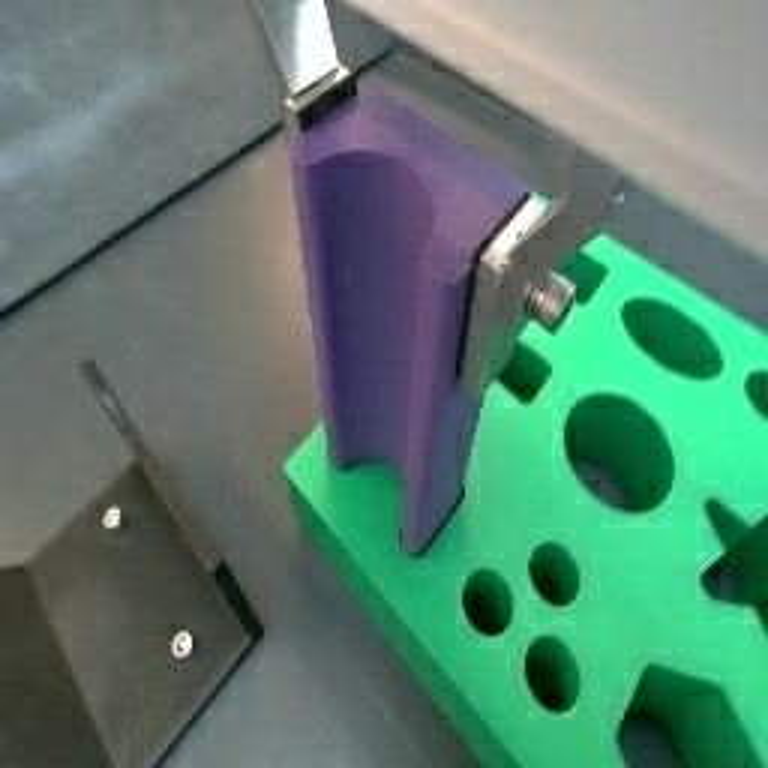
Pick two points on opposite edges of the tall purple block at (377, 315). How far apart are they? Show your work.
Actual span ≈ 13.0 cm
Edge pixels: (345, 465), (420, 116)
Span in the image = √((420 − 345)² + (465 − 116)²) = 357 px
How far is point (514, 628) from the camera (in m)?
0.194
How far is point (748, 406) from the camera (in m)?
0.240
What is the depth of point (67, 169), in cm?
38.0
